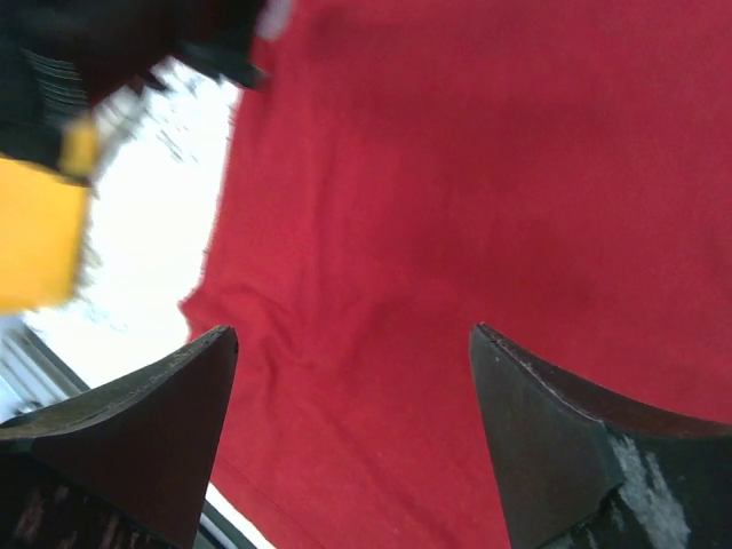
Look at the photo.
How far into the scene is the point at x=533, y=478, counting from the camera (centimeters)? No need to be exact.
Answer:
9
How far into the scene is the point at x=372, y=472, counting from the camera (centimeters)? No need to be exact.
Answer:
31
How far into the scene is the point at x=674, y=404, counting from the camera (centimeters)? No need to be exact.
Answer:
22
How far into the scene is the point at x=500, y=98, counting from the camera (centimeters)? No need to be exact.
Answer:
27
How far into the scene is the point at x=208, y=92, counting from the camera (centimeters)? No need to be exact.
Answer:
42
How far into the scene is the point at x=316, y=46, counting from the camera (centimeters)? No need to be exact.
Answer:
34
